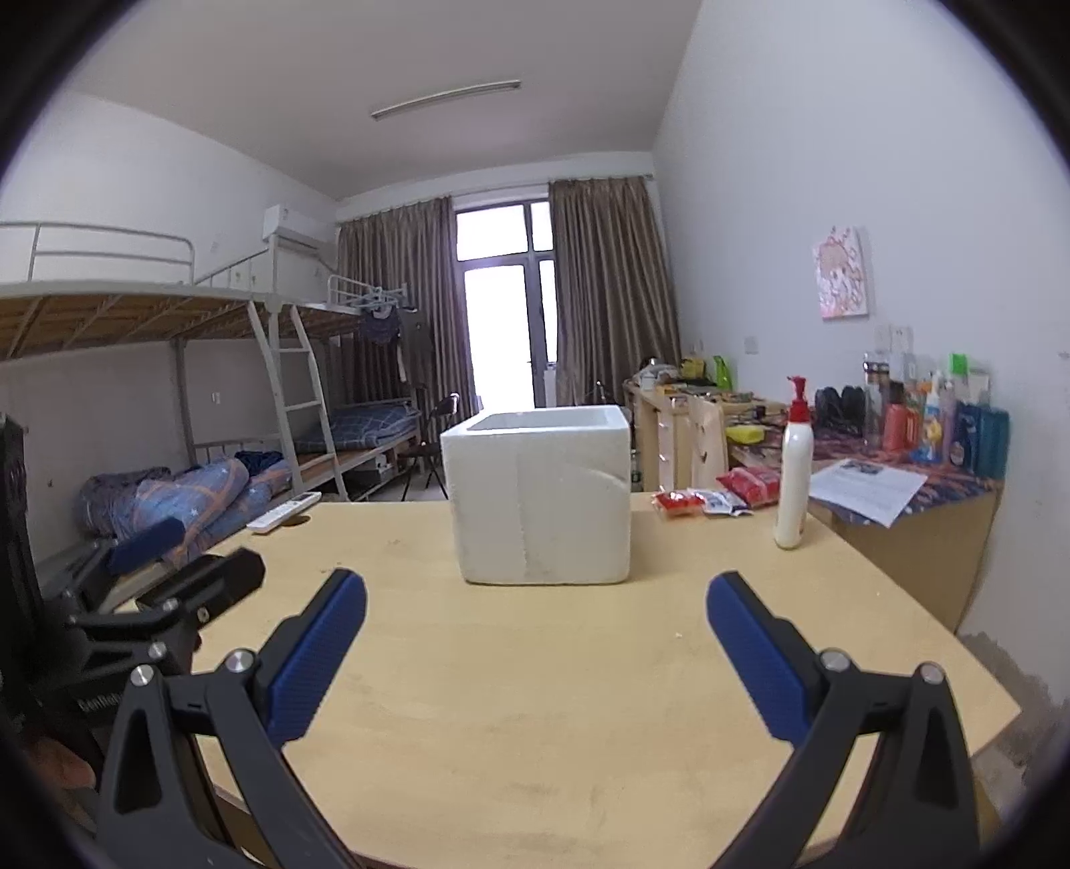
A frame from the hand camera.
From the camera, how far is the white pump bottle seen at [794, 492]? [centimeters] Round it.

Approx. 39 centimeters

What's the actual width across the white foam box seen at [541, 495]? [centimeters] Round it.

Approx. 17 centimeters

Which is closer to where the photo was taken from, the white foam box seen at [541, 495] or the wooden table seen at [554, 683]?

The wooden table

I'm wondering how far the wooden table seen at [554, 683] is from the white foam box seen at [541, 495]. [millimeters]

Approx. 171 millimeters

